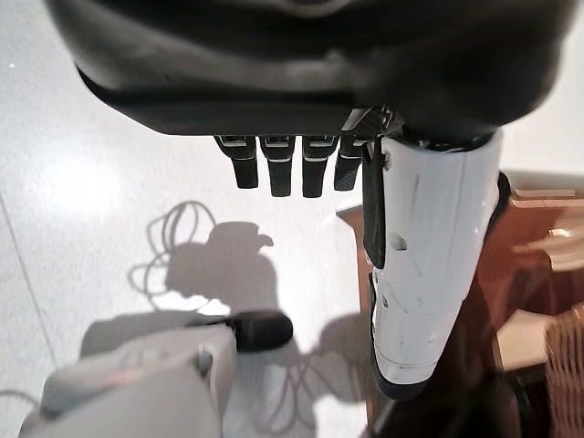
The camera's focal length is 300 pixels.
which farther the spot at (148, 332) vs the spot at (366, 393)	spot at (366, 393)
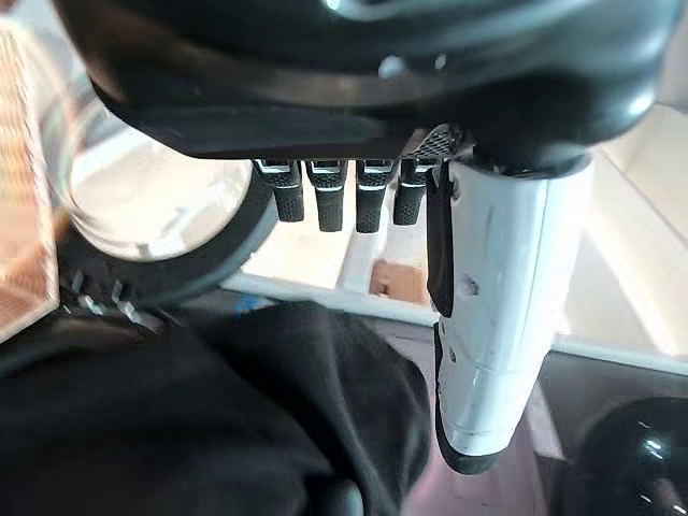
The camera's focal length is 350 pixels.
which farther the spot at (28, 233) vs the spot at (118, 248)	spot at (118, 248)
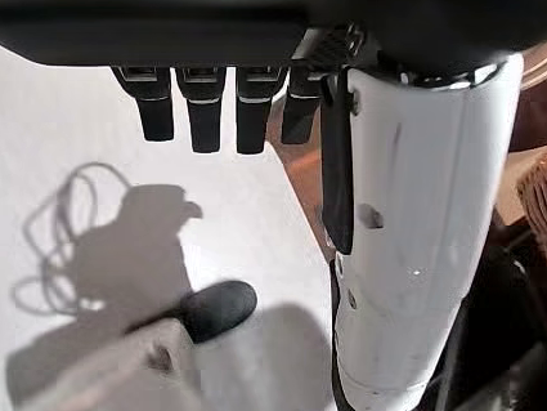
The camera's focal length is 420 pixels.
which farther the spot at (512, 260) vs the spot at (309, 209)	spot at (309, 209)
